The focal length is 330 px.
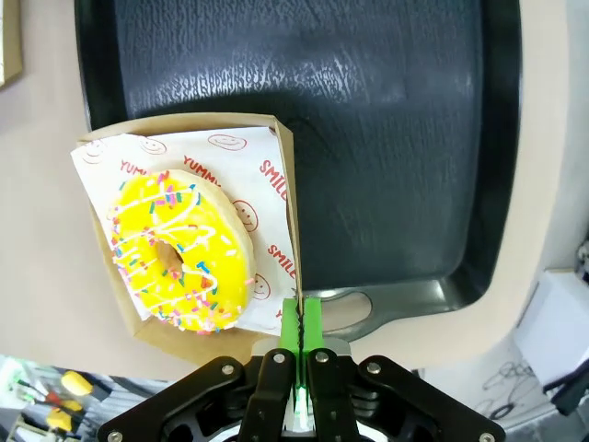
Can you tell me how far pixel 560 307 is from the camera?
122.4 centimetres

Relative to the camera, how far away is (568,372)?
1.125m

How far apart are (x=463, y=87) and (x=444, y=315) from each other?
209mm

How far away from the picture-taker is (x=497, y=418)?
2.102m

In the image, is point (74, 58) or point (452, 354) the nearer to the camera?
point (74, 58)

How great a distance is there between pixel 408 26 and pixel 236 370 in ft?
0.704

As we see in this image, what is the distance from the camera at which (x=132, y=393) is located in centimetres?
55.6

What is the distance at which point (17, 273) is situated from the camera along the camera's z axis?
0.269 meters

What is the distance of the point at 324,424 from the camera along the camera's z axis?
0.072 m

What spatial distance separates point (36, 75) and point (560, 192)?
5.480ft

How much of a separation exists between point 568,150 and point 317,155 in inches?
56.15

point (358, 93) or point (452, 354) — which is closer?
point (358, 93)

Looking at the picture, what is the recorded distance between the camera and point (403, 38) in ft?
0.604

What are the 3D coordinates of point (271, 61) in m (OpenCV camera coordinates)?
(-0.015, -0.105, 0.190)

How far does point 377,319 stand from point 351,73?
0.616ft

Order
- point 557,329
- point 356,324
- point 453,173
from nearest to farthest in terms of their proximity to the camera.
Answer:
point 453,173 < point 356,324 < point 557,329

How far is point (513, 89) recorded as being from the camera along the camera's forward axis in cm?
17.8

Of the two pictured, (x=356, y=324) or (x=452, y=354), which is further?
(x=452, y=354)

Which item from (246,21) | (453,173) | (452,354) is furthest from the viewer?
(452,354)

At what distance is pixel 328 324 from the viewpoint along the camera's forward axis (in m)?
0.269

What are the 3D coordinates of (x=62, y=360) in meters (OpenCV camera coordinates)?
(-0.299, 0.169, 0.329)

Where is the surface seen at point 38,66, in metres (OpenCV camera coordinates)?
(-0.202, -0.127, 0.182)

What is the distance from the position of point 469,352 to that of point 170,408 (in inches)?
13.81
